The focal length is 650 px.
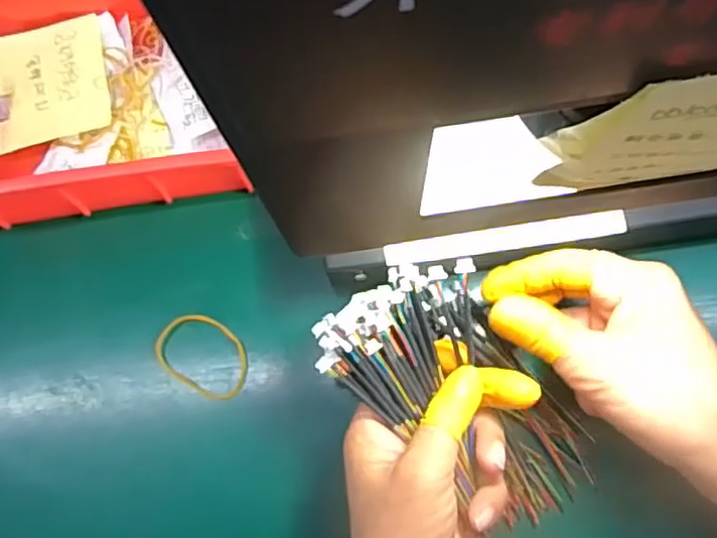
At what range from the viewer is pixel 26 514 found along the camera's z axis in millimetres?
350

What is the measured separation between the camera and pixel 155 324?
365mm

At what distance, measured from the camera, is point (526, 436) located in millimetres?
331

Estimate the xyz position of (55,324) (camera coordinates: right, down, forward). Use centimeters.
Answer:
(-17.4, 3.2, 37.3)

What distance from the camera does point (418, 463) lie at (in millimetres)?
268

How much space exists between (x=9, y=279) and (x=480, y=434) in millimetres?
283

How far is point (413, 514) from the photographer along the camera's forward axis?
10.27 inches

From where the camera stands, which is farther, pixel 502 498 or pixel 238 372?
pixel 238 372

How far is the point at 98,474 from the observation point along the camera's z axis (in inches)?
13.91

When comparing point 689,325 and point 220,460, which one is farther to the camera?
point 220,460

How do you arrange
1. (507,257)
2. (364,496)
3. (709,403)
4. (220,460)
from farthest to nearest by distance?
(220,460)
(507,257)
(364,496)
(709,403)

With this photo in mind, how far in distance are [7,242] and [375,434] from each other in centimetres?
25.2

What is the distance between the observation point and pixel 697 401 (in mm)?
252

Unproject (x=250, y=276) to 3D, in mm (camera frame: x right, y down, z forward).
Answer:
(-62, 4, 373)

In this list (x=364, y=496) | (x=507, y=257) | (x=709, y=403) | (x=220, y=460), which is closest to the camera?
(x=709, y=403)

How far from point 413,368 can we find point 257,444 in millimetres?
105

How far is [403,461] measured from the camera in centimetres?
27.4

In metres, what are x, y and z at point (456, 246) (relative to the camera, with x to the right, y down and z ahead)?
(0.047, -0.011, 0.311)

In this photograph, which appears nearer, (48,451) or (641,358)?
(641,358)

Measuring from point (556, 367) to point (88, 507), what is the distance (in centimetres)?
25.8

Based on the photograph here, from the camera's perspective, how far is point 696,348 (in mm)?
260

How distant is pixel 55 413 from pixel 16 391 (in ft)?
0.092

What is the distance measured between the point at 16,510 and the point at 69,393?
0.219ft
